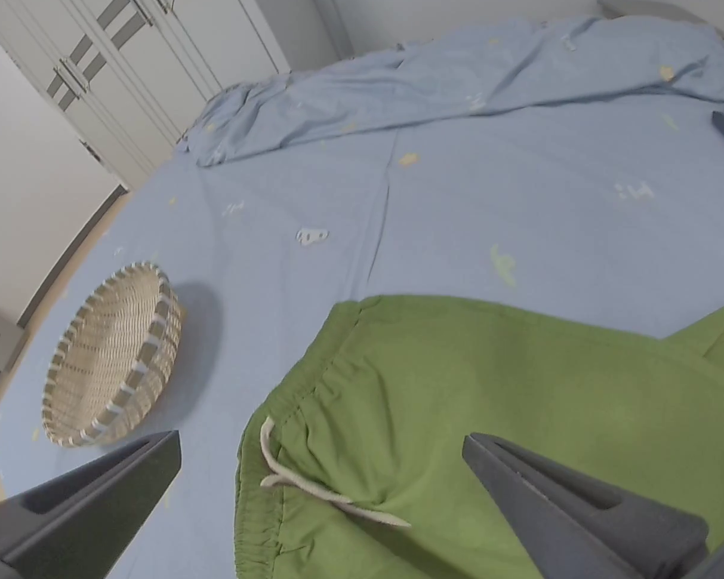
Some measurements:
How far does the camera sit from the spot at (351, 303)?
31.6 cm
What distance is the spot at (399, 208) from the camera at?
39.0 cm
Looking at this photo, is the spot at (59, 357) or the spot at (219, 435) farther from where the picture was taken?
The spot at (59, 357)
